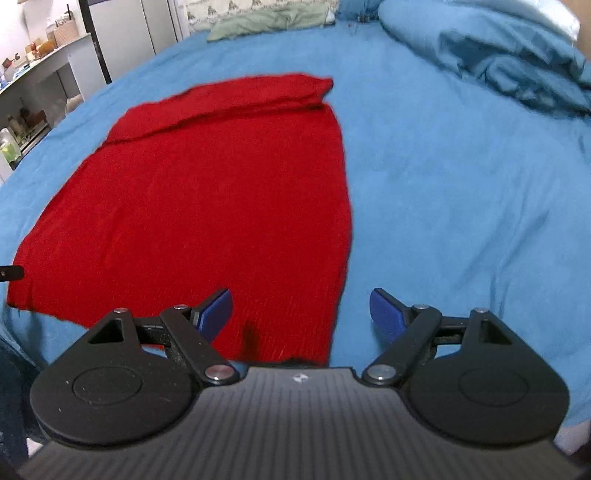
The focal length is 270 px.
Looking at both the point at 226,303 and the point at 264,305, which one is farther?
the point at 264,305

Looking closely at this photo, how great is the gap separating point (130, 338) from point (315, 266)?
140mm

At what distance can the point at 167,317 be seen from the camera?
82 mm

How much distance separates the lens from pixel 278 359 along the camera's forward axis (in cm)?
14.9

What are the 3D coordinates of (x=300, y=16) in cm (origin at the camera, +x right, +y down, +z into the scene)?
(0.2, -115.8, 112.0)

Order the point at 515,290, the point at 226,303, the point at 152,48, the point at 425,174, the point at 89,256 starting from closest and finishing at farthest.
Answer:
the point at 226,303 < the point at 515,290 < the point at 89,256 < the point at 425,174 < the point at 152,48

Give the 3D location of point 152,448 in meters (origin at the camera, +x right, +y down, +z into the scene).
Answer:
(-0.026, 0.038, 0.032)

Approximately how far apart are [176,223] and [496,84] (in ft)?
2.287

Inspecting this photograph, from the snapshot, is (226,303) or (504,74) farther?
(504,74)

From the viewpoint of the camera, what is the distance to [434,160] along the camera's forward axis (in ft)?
0.923

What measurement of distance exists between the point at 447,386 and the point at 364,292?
0.417 ft

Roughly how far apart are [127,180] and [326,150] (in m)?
0.247

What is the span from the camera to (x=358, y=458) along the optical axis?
3.4 centimetres

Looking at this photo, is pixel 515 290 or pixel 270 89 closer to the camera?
pixel 515 290

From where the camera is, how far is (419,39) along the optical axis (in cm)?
52.9

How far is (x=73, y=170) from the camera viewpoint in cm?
34.1

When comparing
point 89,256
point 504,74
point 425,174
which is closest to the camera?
point 89,256

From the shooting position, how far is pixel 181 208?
24.1 cm

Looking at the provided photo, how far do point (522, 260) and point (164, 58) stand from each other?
1515 millimetres

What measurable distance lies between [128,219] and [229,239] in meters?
0.122

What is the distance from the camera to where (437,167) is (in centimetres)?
27.1

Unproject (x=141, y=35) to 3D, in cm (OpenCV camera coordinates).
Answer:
(-100.1, -125.4, 116.7)

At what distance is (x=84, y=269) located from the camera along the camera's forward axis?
20.0 centimetres
